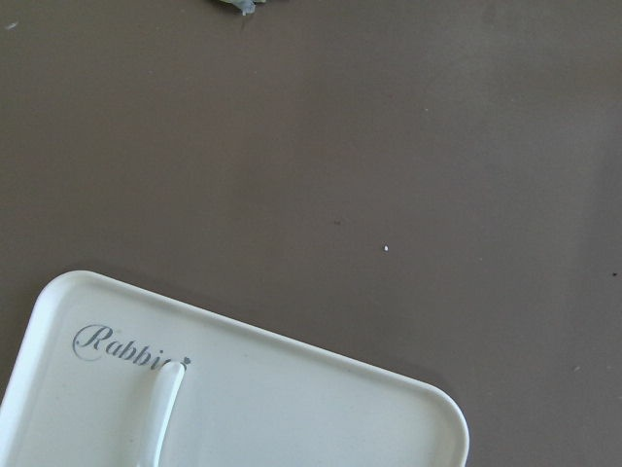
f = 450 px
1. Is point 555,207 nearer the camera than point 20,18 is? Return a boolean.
True
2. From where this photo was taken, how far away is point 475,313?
30.0 cm
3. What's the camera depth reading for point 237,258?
32.0 cm
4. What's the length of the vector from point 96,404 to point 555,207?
34.4 cm
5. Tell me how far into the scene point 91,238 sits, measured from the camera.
33.2 cm
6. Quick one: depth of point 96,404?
31.6 cm
